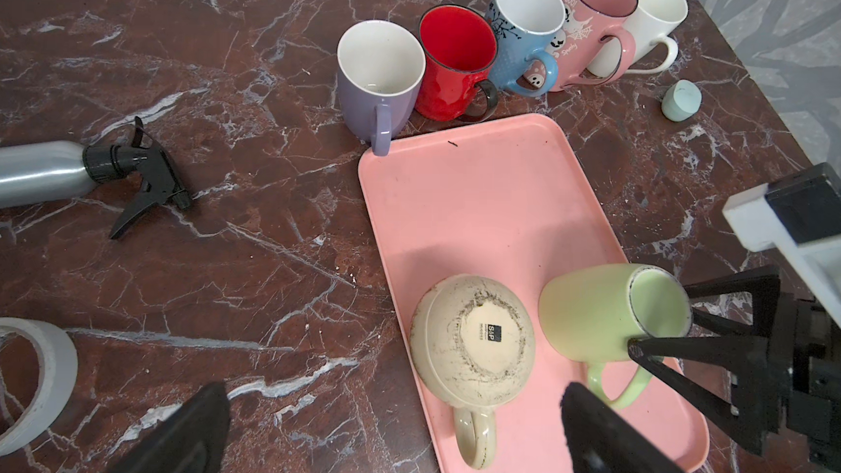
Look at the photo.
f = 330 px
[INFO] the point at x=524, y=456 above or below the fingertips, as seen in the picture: Below
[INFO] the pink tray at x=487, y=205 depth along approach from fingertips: 11.1 inches
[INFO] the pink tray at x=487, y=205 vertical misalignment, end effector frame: Down 2.9 inches
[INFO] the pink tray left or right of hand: Right
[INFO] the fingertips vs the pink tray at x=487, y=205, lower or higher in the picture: Lower
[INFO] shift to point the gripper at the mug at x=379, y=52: Left 0.6 inches / up 3.0 inches
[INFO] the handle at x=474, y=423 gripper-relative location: Right 2.3 inches / down 6.1 inches / forward 3.7 inches
